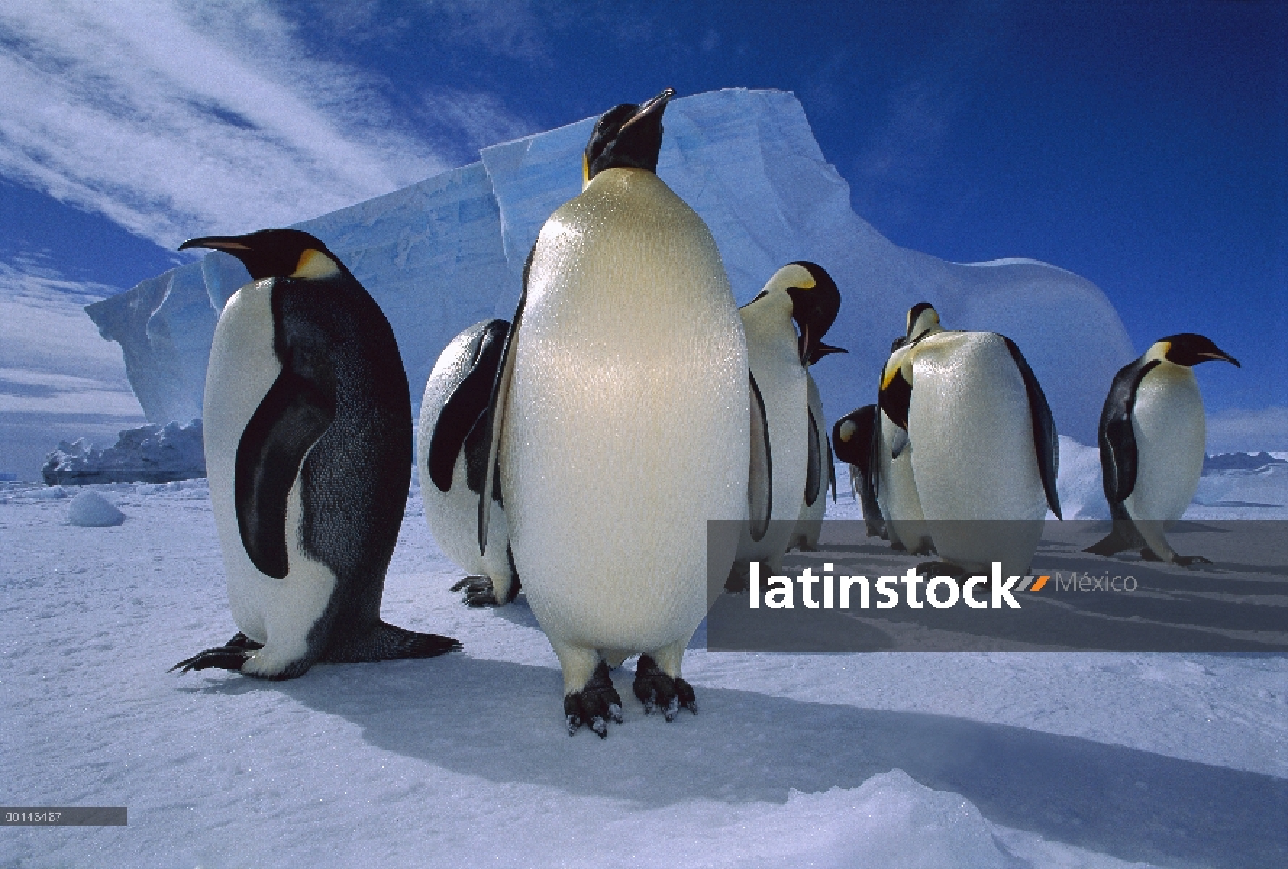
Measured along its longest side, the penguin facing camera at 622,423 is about 3 ft.
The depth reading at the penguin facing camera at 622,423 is 5 ft.
